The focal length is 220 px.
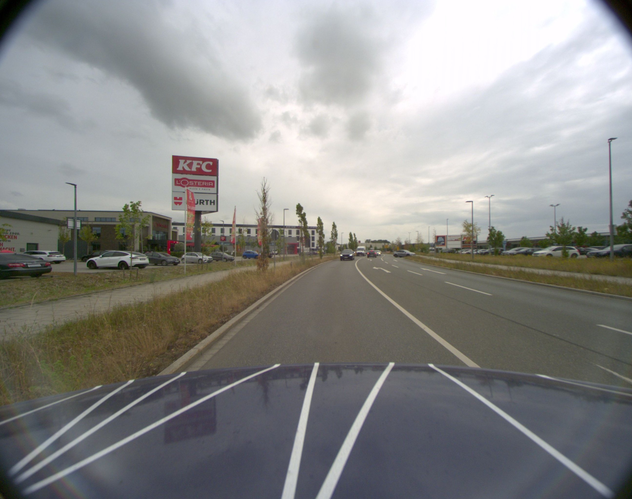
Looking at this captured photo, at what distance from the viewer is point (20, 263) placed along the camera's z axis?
38.7 feet

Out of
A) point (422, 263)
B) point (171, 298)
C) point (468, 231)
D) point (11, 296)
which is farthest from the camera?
point (468, 231)

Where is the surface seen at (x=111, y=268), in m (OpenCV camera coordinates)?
(-18.80, 1.55, 20.26)

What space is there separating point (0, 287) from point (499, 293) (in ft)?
73.3

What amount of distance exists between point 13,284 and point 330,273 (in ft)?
56.1

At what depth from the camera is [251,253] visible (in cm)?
4270

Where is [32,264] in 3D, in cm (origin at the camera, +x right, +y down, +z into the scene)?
(-1575, 69, 1227)

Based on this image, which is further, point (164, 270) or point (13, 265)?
point (164, 270)

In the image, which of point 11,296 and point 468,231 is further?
point 468,231

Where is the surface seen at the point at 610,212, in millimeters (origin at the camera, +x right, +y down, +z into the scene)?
(25192, -3433, 19079)

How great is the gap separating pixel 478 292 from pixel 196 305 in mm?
9977

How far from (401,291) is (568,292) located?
628cm

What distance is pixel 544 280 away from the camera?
35.5 feet

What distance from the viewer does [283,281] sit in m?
10.5

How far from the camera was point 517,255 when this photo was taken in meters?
31.0

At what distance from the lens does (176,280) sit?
11201 millimetres

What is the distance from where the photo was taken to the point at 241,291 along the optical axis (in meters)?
8.63

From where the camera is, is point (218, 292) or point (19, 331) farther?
point (218, 292)

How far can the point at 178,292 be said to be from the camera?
8.52 meters

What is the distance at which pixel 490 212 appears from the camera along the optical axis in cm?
3807

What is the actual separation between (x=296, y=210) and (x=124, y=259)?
15.3 metres

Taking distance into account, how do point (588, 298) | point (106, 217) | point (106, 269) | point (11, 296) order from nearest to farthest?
1. point (588, 298)
2. point (11, 296)
3. point (106, 269)
4. point (106, 217)

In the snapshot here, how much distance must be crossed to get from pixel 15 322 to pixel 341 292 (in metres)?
8.61
